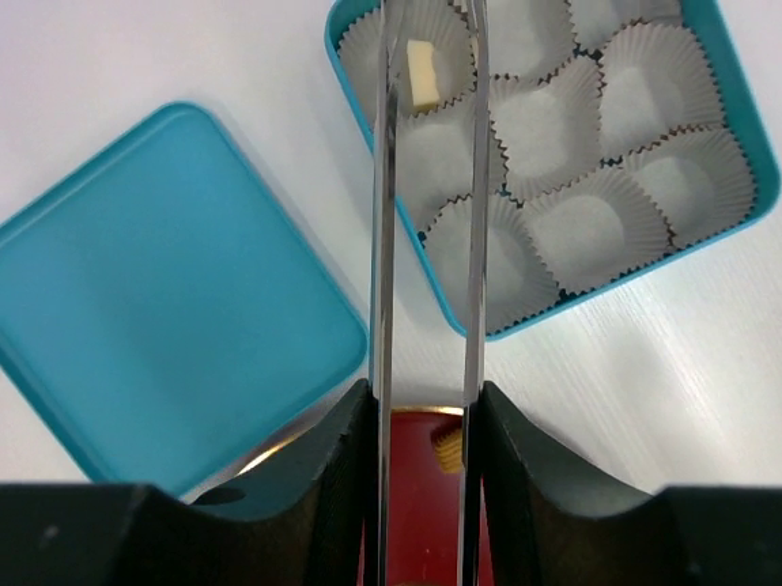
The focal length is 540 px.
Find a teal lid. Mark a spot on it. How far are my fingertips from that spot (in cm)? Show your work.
Where the fingertips would meet: pixel (424, 394), depth ≈ 14.9 cm
Teal lid: pixel (177, 322), depth ≈ 31.8 cm
Ahead = object depth − fingertip depth = 31.8 − 14.9 = 16.9 cm
Right of the fingertips ≈ -15.2 cm
Down from the fingertips ≈ -2.2 cm
Distance = √(ahead² + right² + down²) = √(16.9² + (-15.2)² + (-2.2)²) = 22.8 cm
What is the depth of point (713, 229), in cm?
29.2
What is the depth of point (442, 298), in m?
0.270
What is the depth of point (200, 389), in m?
0.321
